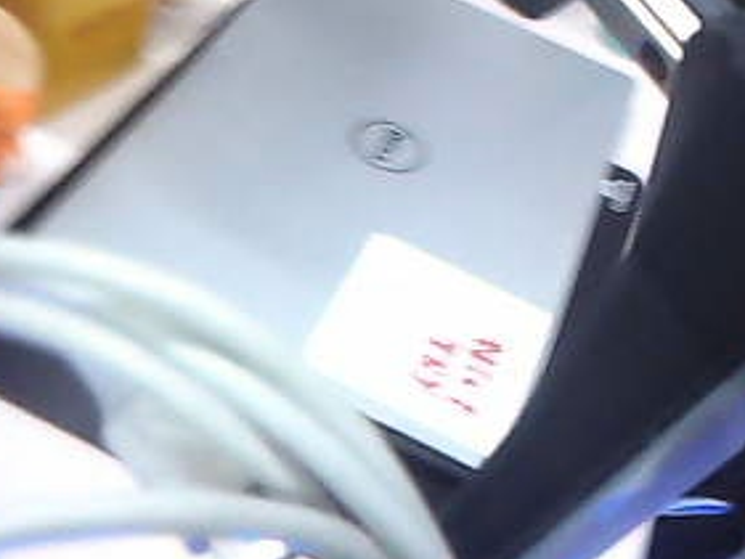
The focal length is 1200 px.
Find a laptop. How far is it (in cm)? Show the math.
Location: (372, 168)
Endpoints: (173, 84), (572, 283)
Apparent size = √((572 − 173)² + (283 − 84)²) = 446 px
Actual size ≈ 22.8 cm
Depth = focal length × actual size ÷ apparent size = 1200 × 22.8 ÷ 446 = 61.3 cm
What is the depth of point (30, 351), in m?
0.505
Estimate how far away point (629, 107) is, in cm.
72.6
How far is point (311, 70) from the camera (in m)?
0.664
